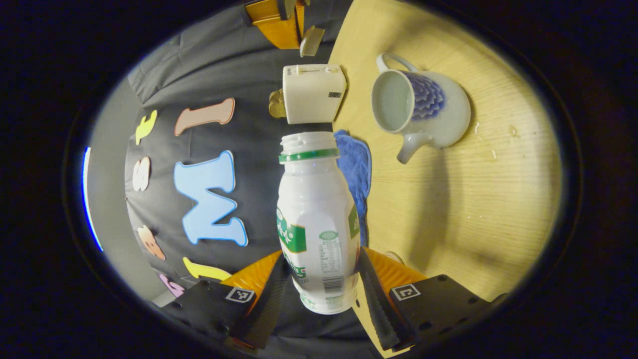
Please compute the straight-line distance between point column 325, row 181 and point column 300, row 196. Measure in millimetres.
17 millimetres
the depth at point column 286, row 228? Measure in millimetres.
92 millimetres
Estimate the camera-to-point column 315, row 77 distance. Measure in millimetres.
300 millimetres
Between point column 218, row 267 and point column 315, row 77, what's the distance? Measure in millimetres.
825 millimetres
